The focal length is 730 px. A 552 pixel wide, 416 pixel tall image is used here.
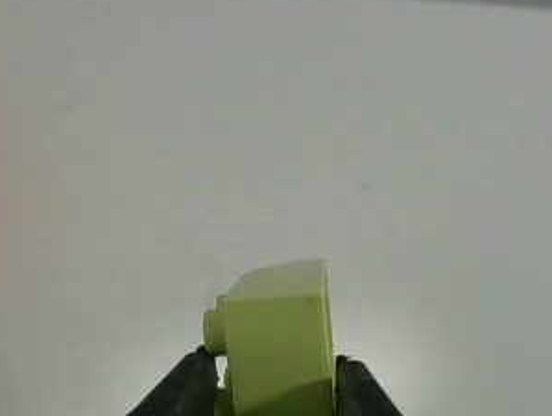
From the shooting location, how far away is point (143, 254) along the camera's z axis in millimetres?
442

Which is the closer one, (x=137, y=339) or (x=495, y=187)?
(x=137, y=339)

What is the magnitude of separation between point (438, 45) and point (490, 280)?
188 mm

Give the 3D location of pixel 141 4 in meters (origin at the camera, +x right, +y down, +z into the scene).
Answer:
(-0.087, -0.131, 0.490)

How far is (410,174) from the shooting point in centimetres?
53.1

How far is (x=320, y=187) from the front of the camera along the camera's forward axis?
0.500 meters

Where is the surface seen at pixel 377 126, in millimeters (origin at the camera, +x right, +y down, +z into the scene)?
(74, -58, 532)

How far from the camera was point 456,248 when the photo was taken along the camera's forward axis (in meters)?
0.528

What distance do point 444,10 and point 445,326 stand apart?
0.835ft

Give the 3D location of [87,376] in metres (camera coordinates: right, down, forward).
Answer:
(-0.107, 0.096, 0.410)

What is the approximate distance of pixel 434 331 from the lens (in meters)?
0.501

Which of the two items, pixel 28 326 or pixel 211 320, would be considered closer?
pixel 211 320

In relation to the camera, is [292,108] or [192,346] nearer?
[192,346]

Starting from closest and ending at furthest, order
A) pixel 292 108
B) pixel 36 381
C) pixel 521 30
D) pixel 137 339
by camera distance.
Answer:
pixel 36 381
pixel 137 339
pixel 292 108
pixel 521 30

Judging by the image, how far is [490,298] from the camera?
526 mm

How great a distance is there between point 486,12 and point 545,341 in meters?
0.272

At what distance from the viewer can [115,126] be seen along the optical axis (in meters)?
0.459

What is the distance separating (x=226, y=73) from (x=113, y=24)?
77 millimetres

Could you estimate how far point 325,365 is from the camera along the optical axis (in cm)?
13.9

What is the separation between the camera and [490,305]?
0.524m

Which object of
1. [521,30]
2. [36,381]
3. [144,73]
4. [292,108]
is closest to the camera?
[36,381]

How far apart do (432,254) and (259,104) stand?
0.162 metres

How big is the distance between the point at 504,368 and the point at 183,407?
1.479ft
